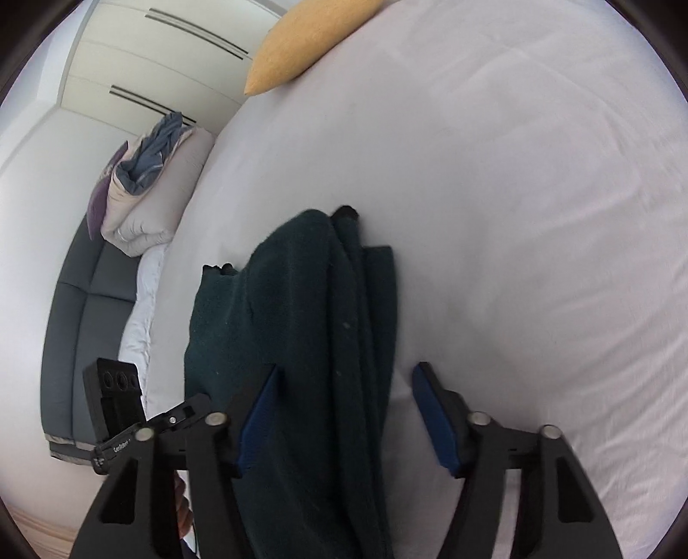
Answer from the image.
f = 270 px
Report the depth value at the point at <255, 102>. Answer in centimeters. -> around 67.8 cm
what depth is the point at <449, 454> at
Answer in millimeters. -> around 65 mm
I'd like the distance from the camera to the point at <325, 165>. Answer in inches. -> around 8.2 in
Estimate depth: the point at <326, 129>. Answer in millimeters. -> around 237 mm
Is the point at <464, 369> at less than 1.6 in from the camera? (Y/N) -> N
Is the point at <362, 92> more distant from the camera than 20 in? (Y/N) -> N
